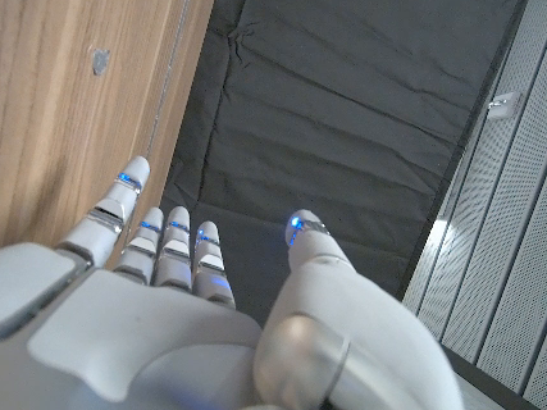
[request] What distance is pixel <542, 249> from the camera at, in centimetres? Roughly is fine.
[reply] The camera sees pixel <542, 249> at a depth of 150 centimetres.
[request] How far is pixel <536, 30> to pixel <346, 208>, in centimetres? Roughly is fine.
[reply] Going straight from pixel <536, 30> to pixel <346, 208> covers 179 centimetres.
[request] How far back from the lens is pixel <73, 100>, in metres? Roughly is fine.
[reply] From where the picture was taken, pixel <73, 100> is about 0.16 metres away.
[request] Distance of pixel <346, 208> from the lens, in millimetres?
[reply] The range from the camera to pixel <346, 208> is 932 millimetres.
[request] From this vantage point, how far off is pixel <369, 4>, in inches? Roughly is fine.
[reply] Pixel <369, 4> appears at a camera distance of 34 inches.
